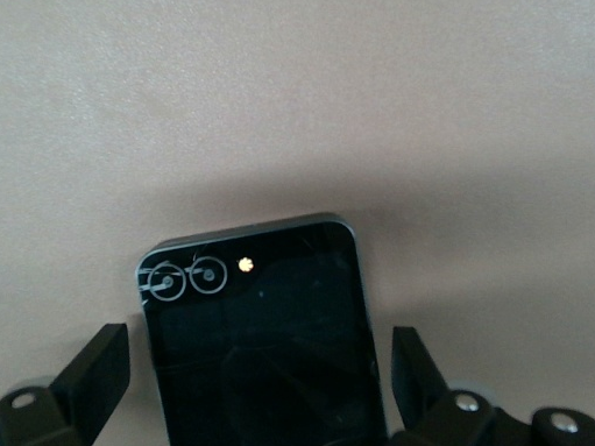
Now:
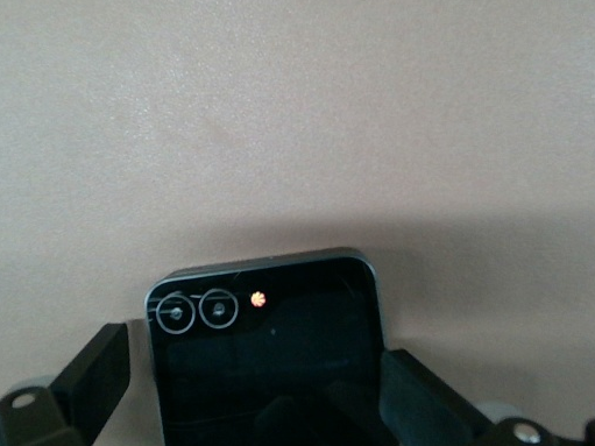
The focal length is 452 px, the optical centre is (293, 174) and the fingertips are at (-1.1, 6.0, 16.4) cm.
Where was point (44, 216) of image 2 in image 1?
out of view
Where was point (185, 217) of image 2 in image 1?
[133, 191]
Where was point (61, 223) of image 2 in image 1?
[8, 211]
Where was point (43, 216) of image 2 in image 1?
out of view
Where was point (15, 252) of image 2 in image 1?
out of view
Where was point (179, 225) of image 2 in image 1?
[129, 200]
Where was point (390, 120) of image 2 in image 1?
[322, 78]
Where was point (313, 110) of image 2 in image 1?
[247, 74]
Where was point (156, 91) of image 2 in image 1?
[88, 70]
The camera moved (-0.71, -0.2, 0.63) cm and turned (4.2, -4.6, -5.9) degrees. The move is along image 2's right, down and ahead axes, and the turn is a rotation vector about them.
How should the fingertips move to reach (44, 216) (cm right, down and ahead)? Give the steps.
In image 1: out of view, so can't triangulate
Depth by eye ≈ 15.5 cm
Right of the camera = (x - centre x) · depth / focal length = (44 - 293) · 15.5 / 452 = -8.5 cm
Down from the camera = (y - centre y) · depth / focal length = (216 - 174) · 15.5 / 452 = 1.4 cm
From the fingertips = (right, down, depth) - fingertips = (-8.5, 1.4, 15.5) - (-1.1, 6.0, 16.4) = (-7.4, -4.6, -0.9) cm
Between the fingers? no
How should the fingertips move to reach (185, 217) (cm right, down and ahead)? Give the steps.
In image 1: (133, 191)
Lens distortion: small
With the camera's turn undone = (133, 191) rotated by (-4.2, 4.6, 5.9) degrees = (170, 209)
Parallax in x = 170 - 185 = -15 px
Pixels from centre = 170 - 293 = -123 px
Depth = (focal length · move right - pixels from centre · move ahead) / parallax = (452 · (-0.71) - (-123) · 0.63) / (-15) = (-320.92 - (-77.49)) / (-15) = -243.43 / (-15) = 16.2 cm
Right of the camera = (x - centre x) · depth / focal length = (185 - 293) · 16.2 / 452 = -3.9 cm
Down from the camera = (y - centre y) · depth / focal length = (217 - 174) · 16.2 / 452 = 1.5 cm
From the fingertips = (right, down, depth) - fingertips = (-3.9, 1.5, 16.2) - (-1.1, 6.0, 16.4) = (-2.8, -4.5, -0.2) cm
Between the fingers? no
